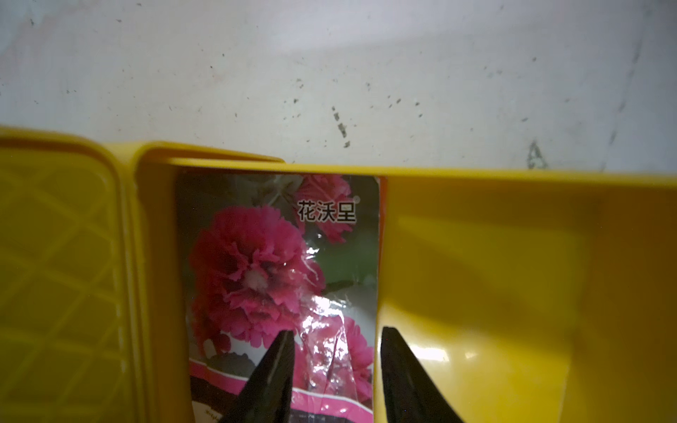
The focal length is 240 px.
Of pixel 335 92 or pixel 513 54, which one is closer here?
pixel 513 54

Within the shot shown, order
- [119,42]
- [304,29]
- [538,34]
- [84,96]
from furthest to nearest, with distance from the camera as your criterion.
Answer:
[84,96]
[119,42]
[304,29]
[538,34]

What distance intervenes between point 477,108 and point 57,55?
0.315m

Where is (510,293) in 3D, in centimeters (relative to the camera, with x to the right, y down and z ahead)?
(7.1, 3.3, 9.7)

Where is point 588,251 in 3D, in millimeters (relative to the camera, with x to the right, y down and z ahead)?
(93, 15, 87)

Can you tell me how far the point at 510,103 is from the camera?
3.58 inches

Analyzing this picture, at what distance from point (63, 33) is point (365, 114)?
26.1 cm

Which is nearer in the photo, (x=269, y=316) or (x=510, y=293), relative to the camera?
(x=510, y=293)

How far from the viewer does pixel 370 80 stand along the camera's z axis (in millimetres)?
108

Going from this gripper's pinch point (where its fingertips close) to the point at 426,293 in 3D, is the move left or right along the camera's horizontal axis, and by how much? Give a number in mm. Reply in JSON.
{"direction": "right", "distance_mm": 41}

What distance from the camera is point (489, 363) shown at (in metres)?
0.102

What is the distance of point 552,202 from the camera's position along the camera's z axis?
0.089m

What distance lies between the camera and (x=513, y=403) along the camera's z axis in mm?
100

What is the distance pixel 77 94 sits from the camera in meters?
0.191

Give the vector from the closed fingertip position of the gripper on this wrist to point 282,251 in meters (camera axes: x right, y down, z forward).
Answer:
(-0.025, -0.031, 0.016)

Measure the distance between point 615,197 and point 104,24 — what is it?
30.2 cm

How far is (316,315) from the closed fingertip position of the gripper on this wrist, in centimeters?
2.0

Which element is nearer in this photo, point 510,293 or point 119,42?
point 510,293

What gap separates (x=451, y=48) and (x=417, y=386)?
0.371 feet

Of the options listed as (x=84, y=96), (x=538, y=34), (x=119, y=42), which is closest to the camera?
(x=538, y=34)

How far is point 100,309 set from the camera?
0.173ft

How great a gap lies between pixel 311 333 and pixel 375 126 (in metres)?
0.096

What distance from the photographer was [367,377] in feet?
0.364

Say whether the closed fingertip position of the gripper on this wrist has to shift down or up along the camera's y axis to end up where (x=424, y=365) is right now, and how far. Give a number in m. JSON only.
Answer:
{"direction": "down", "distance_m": 0.019}

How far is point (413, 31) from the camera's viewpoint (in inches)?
3.94

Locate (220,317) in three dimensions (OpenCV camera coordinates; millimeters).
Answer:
(-60, 54, 124)

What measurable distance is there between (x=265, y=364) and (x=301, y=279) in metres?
0.040
